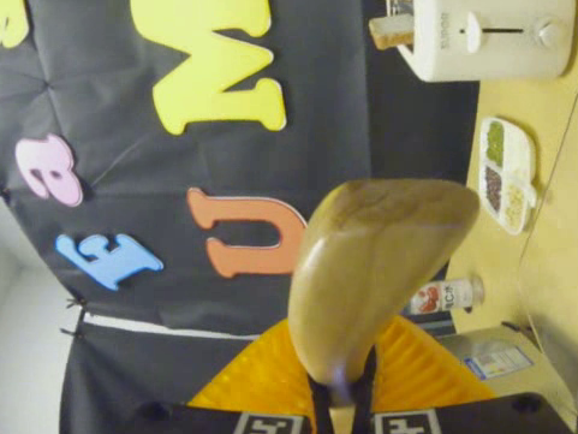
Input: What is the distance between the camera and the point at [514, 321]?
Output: The depth is 53 centimeters.
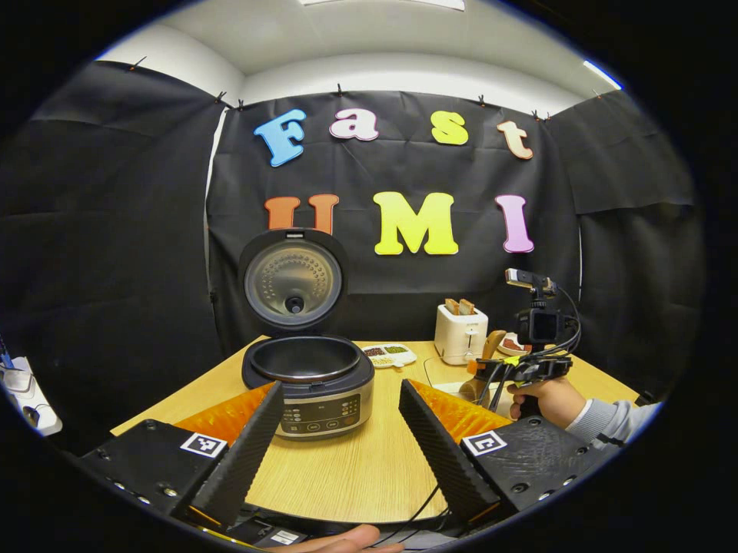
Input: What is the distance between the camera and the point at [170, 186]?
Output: The depth is 67 centimeters.
